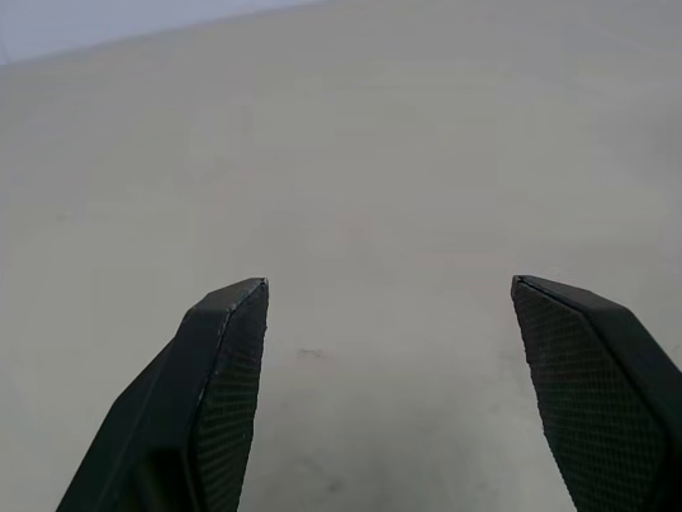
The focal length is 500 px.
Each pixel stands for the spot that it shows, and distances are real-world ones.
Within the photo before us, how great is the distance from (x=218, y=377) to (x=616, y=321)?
0.058 meters

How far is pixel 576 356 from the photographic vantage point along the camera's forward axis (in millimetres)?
77

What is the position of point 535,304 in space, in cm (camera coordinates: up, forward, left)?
(-0.9, 9.3, -3.6)

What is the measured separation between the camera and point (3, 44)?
502 mm

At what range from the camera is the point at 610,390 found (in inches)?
2.68

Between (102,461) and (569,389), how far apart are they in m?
0.068

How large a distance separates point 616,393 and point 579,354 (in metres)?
0.010

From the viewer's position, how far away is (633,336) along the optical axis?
71 mm

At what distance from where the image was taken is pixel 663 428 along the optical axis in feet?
0.191

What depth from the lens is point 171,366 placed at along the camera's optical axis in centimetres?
6.7

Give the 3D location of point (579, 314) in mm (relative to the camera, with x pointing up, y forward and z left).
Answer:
(-9, 77, -36)

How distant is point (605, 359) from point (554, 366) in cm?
1.8

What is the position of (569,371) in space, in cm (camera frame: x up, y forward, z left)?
(-1.8, 8.0, -3.6)

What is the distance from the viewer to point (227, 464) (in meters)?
0.072

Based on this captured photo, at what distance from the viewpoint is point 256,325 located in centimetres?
9.2

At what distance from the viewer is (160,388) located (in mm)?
65

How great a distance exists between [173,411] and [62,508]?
0.015 meters
